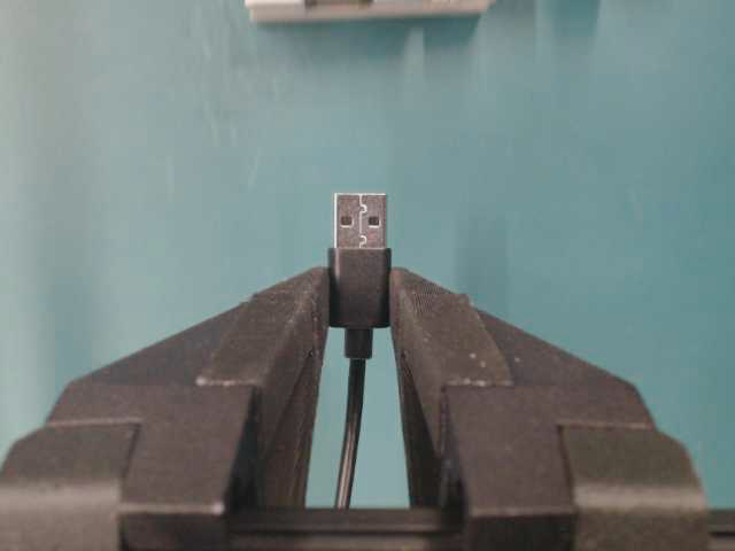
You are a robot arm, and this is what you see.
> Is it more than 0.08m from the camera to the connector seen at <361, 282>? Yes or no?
Yes
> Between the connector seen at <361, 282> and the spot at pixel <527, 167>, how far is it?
0.071m
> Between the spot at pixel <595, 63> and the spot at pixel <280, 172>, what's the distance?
0.092m
